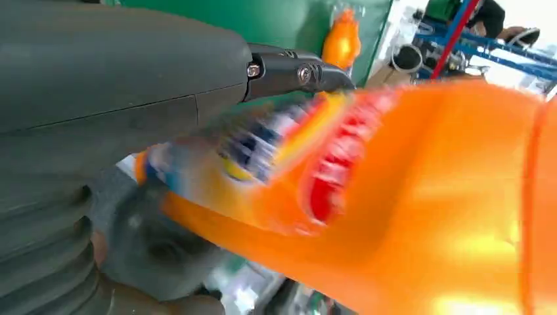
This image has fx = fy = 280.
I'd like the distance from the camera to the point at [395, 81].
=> 100.8 centimetres
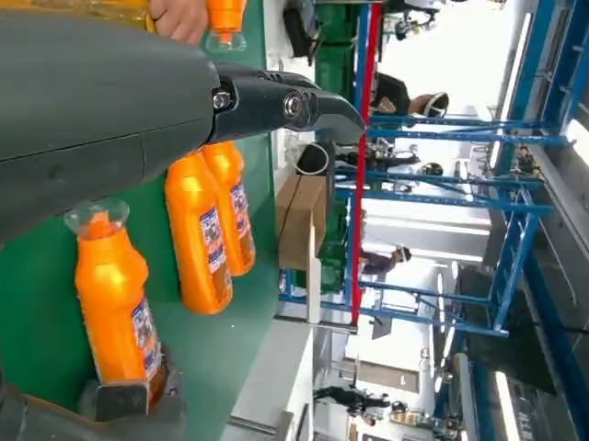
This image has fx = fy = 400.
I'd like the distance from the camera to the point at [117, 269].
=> 37.4 centimetres
